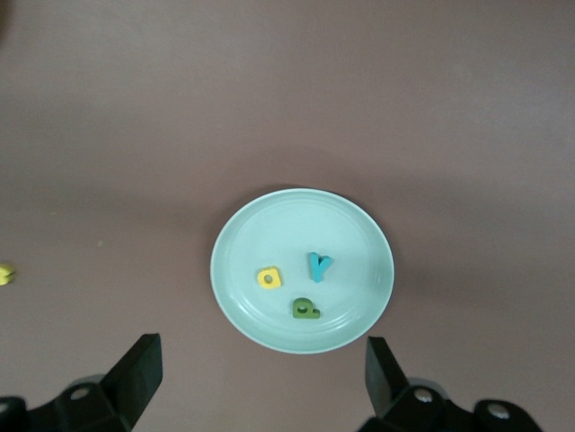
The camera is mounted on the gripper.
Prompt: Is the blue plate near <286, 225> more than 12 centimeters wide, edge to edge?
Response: Yes

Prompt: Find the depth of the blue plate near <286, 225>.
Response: 38.0 centimeters

